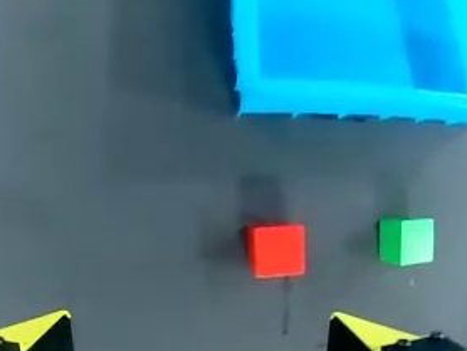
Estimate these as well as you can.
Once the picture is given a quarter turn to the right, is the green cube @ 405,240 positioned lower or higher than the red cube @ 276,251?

lower

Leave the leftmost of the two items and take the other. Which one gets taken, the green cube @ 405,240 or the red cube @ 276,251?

the green cube

